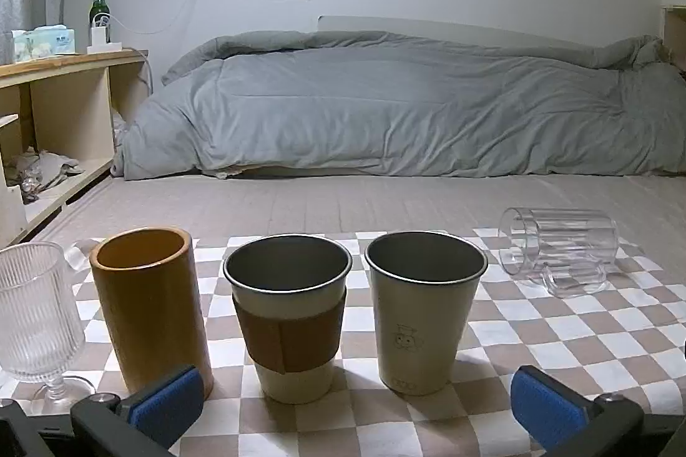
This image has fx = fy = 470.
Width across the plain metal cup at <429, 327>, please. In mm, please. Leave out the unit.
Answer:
66
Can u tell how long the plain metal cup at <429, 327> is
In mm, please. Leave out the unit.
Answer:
120
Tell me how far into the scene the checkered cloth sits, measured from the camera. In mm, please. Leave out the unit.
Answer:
298
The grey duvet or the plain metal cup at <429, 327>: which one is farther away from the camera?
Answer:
grey duvet
